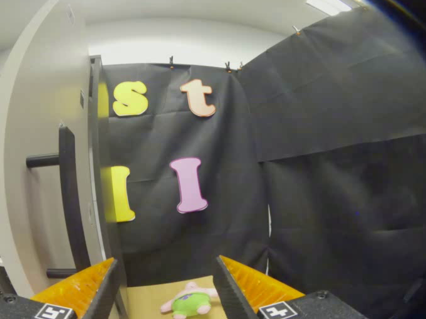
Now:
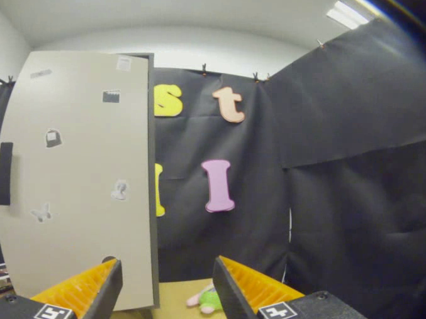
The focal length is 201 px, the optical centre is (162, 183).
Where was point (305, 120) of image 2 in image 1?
[281, 111]
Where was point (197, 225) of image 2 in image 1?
[169, 227]
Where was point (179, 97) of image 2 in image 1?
[143, 93]
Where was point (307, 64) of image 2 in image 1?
[283, 52]
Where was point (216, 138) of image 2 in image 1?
[185, 135]
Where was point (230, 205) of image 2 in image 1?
[203, 204]
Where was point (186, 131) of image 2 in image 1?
[153, 129]
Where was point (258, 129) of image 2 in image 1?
[230, 122]
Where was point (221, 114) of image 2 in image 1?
[189, 109]
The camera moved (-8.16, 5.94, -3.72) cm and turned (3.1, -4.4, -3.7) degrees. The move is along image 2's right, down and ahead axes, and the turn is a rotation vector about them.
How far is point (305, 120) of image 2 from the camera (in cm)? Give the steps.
In image 1: (281, 111)
Lens distortion: too large to triangulate
Estimated depth ≈ 80.0 cm
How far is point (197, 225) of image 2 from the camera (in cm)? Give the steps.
In image 1: (169, 227)
Lens distortion: too large to triangulate
Estimated depth ≈ 96.5 cm
